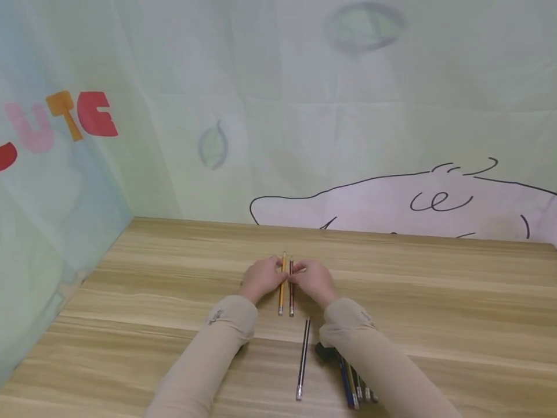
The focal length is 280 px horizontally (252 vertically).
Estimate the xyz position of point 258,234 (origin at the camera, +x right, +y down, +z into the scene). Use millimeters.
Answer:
(-49, 68, 682)

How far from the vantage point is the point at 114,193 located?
2.067 ft

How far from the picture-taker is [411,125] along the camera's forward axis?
513mm

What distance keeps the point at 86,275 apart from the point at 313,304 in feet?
1.52

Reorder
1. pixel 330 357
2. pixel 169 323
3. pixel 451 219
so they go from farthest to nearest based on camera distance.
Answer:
pixel 451 219 → pixel 169 323 → pixel 330 357

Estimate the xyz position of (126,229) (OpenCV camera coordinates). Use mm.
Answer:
(-375, 57, 675)

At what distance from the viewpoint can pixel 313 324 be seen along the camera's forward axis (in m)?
0.50

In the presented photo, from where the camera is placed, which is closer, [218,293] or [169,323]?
[169,323]

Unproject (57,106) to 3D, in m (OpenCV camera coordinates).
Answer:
(-0.381, -0.196, 0.461)

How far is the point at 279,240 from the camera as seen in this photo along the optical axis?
66.9 centimetres

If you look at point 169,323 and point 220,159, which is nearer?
point 169,323

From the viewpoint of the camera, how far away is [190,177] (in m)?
0.63

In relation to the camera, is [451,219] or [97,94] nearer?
[97,94]

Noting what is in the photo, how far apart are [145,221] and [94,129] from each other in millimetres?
260

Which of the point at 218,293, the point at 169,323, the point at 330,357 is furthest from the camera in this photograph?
the point at 218,293

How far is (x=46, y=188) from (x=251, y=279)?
0.38 m

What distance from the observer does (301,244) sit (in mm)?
660

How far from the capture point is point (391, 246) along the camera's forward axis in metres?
0.66

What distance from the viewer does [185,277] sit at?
0.57 meters

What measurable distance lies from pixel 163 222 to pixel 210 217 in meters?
0.12

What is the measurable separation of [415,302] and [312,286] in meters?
0.20

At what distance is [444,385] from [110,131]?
0.76m

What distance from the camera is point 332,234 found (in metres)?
0.69
